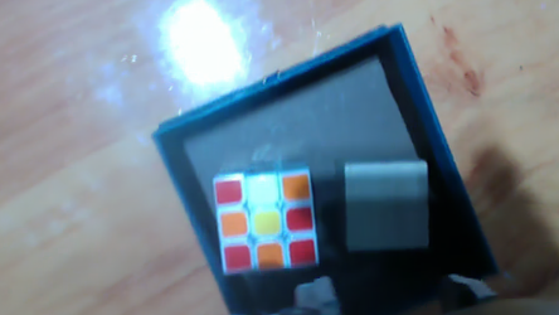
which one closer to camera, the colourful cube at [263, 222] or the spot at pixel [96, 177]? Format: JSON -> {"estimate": "colourful cube at [263, 222]"}
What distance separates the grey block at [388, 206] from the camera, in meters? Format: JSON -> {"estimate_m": 0.330}
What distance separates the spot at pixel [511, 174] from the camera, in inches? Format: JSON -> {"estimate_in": 15.5}
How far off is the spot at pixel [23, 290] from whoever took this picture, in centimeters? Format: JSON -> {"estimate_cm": 38.0}
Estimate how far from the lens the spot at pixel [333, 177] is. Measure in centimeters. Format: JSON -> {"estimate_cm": 38.3}
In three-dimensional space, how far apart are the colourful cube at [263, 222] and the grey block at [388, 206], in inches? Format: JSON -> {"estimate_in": 2.9}
